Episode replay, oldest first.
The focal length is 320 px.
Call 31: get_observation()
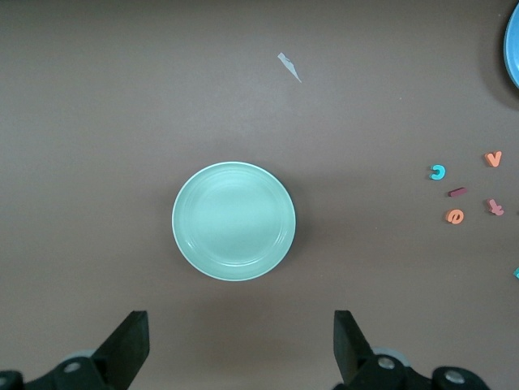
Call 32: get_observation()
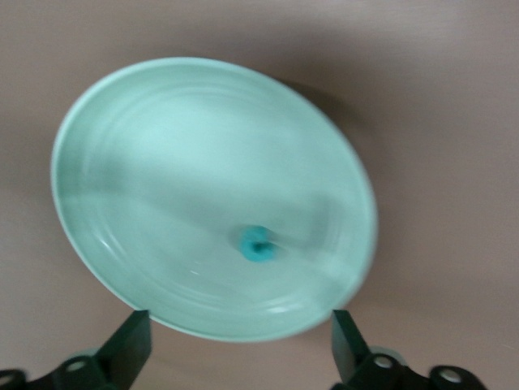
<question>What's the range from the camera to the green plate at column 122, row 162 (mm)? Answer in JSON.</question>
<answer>{"estimate_mm": 198}</answer>
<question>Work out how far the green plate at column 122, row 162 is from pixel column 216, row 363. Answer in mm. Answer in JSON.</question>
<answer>{"estimate_mm": 208}</answer>
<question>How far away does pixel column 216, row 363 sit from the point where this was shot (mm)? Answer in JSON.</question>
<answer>{"estimate_mm": 296}</answer>
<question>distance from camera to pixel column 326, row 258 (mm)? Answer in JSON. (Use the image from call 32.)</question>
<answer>{"estimate_mm": 202}</answer>
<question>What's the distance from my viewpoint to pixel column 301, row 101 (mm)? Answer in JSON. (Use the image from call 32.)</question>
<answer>{"estimate_mm": 151}</answer>
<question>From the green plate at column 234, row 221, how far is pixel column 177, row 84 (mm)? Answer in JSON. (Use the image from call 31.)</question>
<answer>{"estimate_mm": 234}</answer>
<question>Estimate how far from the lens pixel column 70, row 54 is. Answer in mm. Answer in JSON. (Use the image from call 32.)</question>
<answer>{"estimate_mm": 179}</answer>
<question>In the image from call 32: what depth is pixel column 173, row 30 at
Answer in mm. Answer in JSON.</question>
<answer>{"estimate_mm": 165}</answer>
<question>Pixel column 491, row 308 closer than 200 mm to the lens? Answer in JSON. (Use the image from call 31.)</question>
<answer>{"estimate": false}</answer>
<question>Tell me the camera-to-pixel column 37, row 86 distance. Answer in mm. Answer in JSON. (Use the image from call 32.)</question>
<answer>{"estimate_mm": 191}</answer>
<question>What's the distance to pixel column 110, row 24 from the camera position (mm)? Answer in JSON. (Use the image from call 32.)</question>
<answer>{"estimate_mm": 168}</answer>
